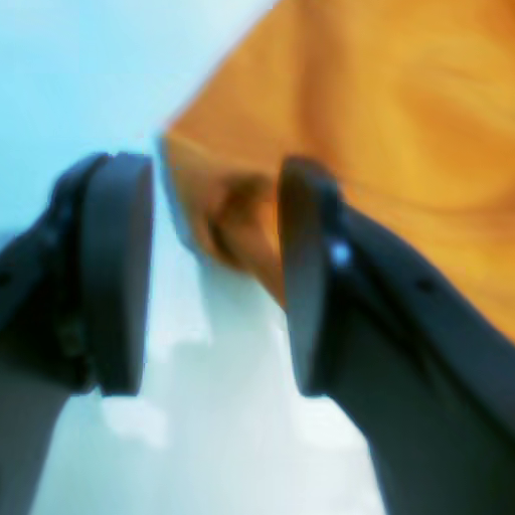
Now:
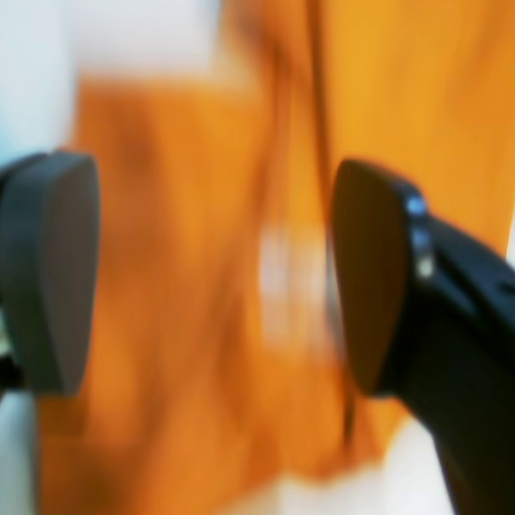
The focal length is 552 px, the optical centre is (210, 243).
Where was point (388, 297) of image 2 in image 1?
on the gripper
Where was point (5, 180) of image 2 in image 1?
on the gripper
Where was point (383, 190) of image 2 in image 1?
on the gripper
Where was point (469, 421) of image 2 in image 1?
on the gripper
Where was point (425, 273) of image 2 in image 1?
on the gripper
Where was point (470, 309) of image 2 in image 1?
on the gripper
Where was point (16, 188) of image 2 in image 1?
on the gripper
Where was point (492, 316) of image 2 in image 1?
on the gripper
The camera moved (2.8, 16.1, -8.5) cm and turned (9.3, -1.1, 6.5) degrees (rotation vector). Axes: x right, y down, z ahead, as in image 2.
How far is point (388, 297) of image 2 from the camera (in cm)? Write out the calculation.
In image 1: it moves with the camera, so can't triangulate
Depth ≈ 8.6 cm
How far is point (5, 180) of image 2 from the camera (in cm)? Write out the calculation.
In image 1: it moves with the camera, so can't triangulate
Depth ≈ 8.5 cm
